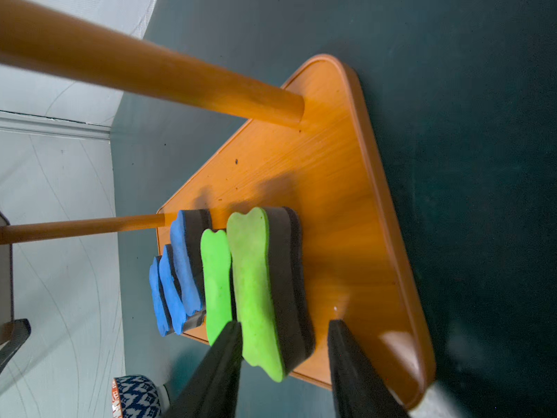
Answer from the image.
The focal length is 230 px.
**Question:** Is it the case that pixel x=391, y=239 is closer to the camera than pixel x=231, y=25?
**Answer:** yes

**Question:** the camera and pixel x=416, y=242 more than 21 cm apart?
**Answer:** no

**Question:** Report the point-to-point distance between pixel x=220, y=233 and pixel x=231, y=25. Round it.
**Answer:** around 15 cm

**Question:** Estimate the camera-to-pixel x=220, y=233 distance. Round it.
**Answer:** around 14 cm

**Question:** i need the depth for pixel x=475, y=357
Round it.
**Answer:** around 8 cm

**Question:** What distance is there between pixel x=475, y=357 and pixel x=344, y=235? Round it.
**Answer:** around 5 cm

